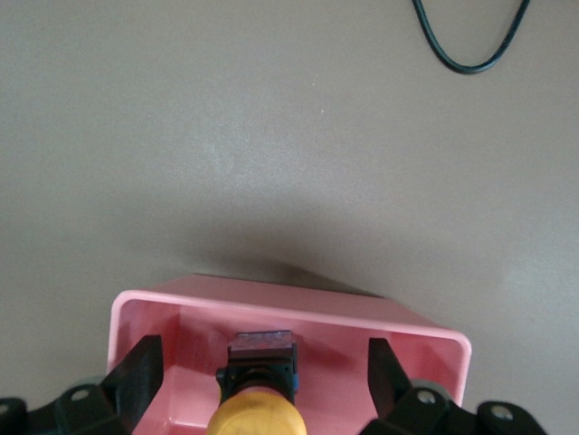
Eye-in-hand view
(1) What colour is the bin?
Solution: Light pink
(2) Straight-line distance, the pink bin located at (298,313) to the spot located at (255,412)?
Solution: 4.0 centimetres
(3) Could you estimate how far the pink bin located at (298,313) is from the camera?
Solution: 14.4 centimetres
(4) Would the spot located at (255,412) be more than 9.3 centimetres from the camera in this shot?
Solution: Yes
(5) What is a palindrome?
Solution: A palindrome is a word or phrase that reads the same forwards and backwards.
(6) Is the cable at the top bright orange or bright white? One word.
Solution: Neither
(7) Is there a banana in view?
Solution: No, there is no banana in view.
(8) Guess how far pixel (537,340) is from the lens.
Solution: 21.7 centimetres
